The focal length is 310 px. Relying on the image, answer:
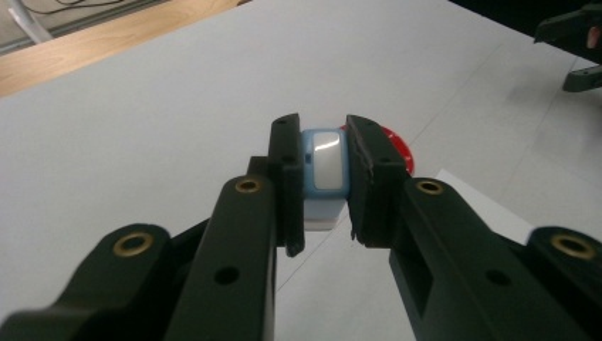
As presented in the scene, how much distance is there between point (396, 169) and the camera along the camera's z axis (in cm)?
8.4

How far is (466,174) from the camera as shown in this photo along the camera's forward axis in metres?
0.29

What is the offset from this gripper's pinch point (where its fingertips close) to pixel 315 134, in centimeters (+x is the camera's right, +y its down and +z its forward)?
(0.0, -0.8, 0.1)

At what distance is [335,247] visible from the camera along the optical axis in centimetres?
22.8

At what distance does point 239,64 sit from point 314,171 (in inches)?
10.60

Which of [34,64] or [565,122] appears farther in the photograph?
[565,122]

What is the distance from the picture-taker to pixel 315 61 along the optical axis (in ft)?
1.17

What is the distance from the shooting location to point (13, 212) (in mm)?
212

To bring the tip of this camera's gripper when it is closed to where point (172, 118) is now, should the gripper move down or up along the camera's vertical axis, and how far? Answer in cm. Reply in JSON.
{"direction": "up", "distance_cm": 4.3}

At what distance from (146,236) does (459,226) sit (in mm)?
65

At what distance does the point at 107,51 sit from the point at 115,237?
1.163 ft

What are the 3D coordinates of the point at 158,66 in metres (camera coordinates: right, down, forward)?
(-0.148, -0.108, 0.316)

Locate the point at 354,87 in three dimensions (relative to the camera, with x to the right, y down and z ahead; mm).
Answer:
(58, -92, 340)

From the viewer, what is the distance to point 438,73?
37.7 cm

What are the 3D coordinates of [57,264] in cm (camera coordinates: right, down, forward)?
(-15.7, 6.1, 19.6)

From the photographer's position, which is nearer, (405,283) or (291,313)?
(405,283)

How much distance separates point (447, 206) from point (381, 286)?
0.534 ft

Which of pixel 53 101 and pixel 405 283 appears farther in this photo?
pixel 53 101

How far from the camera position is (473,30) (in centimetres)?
45.7

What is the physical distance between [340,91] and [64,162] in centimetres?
25.8

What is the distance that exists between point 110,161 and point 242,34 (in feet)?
0.70

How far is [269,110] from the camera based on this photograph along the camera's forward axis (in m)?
0.30

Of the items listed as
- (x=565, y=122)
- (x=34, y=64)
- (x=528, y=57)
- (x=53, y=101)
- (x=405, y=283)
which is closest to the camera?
(x=405, y=283)

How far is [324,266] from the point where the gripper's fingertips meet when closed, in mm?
133

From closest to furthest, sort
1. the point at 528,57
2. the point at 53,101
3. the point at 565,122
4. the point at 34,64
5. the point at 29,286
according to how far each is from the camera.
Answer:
the point at 29,286
the point at 53,101
the point at 34,64
the point at 565,122
the point at 528,57

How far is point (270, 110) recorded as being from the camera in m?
0.30

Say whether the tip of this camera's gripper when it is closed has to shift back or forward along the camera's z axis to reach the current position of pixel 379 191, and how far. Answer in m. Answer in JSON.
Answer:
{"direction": "back", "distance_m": 0.021}
